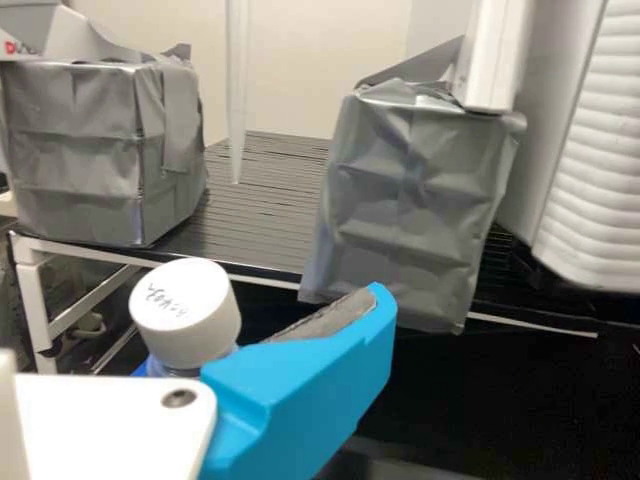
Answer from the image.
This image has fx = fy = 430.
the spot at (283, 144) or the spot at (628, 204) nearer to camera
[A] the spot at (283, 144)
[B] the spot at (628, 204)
B
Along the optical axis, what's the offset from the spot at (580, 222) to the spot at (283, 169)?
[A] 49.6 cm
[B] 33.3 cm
B
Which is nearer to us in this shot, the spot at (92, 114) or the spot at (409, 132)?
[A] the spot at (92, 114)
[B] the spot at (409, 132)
B
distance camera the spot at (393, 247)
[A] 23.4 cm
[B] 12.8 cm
A
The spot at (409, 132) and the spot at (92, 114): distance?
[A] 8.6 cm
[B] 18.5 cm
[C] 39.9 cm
B
